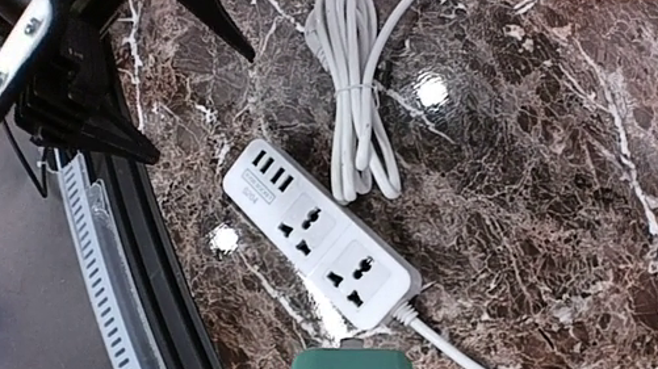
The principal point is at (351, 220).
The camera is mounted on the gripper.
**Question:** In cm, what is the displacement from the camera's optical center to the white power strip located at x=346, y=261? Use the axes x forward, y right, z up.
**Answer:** (28.7, -0.3, -2.6)

